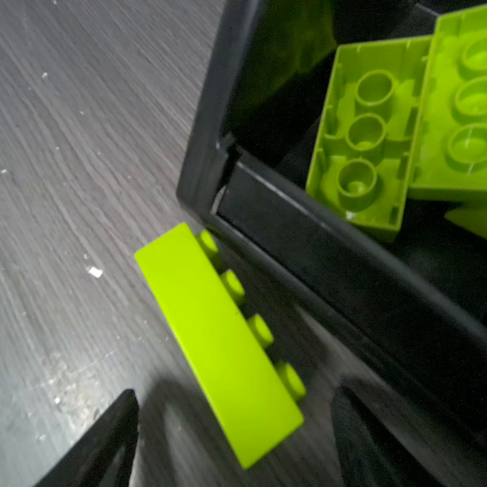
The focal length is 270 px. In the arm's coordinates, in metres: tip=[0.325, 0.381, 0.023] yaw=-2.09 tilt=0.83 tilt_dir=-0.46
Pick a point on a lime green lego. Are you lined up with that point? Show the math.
Lime green lego: pixel (250, 389)
Spot straight below the gripper: (235, 401)
Gap right in the image ≈ 0.006 m
Gap up in the image ≈ 0.006 m
Image right, in the arm's axes = (cos(yaw), sin(yaw)) = (cos(-2.09), sin(-2.09)) = (-0.496, -0.868)
Image up, in the arm's axes = (-sin(yaw), cos(yaw)) = (0.868, -0.496)
Move = gap right * image right + gap up * image up = 0.006 * (-0.496, -0.868) + 0.006 * (0.868, -0.496) = (0.002, -0.008) m
New position = tip + move = (0.325, 0.381) + (0.002, -0.008) = (0.327, 0.373) m
Length of the move = sqrt(0.002^2 + (-0.008)^2) = 0.008 m
Lined up (within 0.02 m)? 0.008 < 0.02, so yes
